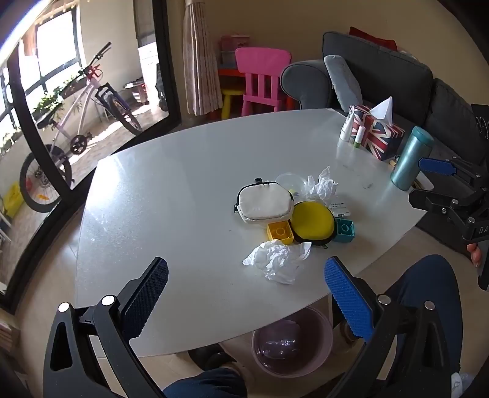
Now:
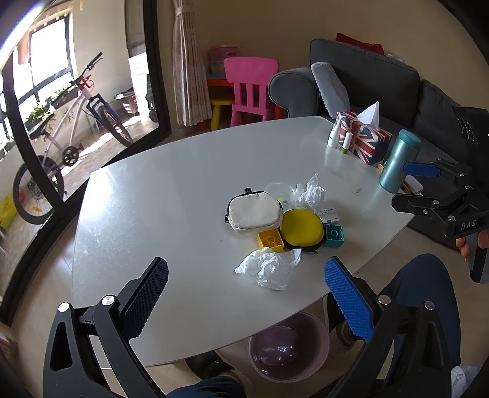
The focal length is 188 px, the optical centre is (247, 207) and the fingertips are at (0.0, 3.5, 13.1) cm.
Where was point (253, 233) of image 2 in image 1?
[263, 224]
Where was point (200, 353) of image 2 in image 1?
[204, 346]
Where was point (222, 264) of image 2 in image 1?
[229, 256]
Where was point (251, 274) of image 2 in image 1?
[260, 266]
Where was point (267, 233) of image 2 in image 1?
[277, 225]
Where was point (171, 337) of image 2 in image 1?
[175, 329]
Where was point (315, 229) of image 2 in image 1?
[326, 223]
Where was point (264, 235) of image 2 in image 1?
[273, 226]
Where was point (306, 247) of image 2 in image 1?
[316, 240]
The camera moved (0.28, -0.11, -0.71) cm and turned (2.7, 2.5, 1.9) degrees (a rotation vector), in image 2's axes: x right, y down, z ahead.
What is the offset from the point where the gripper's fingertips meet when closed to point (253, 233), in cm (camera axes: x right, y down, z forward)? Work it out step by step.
Match in image 1: (263, 224)
Lens distortion: small
With the camera's turn undone = (263, 224) rotated by (-2.7, -2.5, -1.9) degrees = (256, 233)
Disparity in x = 256 - 253 = 3 px, too small to triangulate
Estimated depth ≈ 27.8 cm
Right of the camera = (x - centre x) × depth / focal length = (253 - 247) × 27.8 / 188 = 0.9 cm
Down from the camera = (y - centre y) × depth / focal length = (233 - 207) × 27.8 / 188 = 3.8 cm
Offset = (right, down, depth) - fingertips = (0.9, 3.8, 27.8) - (0.0, 3.5, 13.1) = (0.9, 0.3, 14.7) cm
Between the fingers? no
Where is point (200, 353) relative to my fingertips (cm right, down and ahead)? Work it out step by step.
Match in image 1: (204, 346)
Lens distortion: too large to triangulate
Estimated depth ≈ 18.1 cm
Right of the camera ≈ -5.9 cm
Down from the camera ≈ 18.6 cm
Offset = (right, down, depth) - fingertips = (-5.9, 18.6, 18.1) - (0.0, 3.5, 13.1) = (-5.9, 15.1, 5.0) cm
Between the fingers? no
